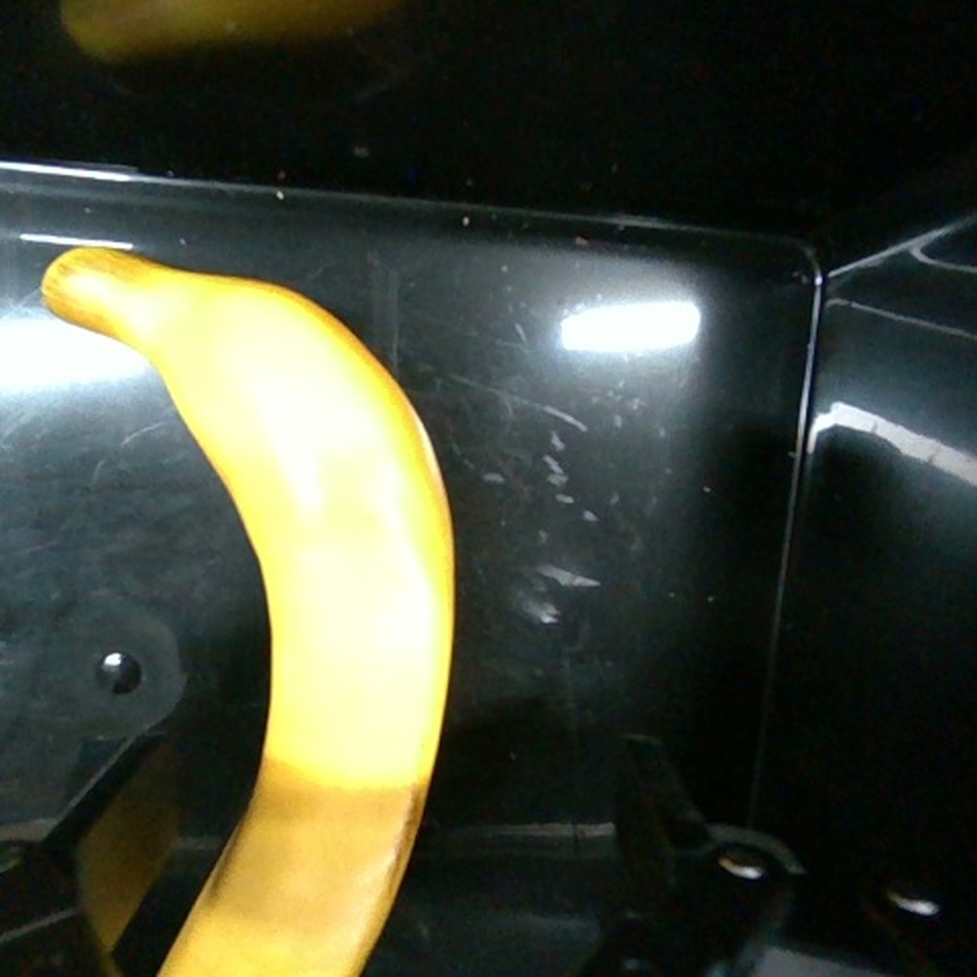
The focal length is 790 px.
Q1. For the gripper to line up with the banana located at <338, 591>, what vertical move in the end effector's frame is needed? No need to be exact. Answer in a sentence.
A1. In the gripper's frame, the banana located at <338, 591> sits relative to its pointing line, up or down, at 2 inches up.

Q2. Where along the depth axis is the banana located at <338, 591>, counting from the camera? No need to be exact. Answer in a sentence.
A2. The z-distance from the camera to the banana located at <338, 591> is 5 inches.

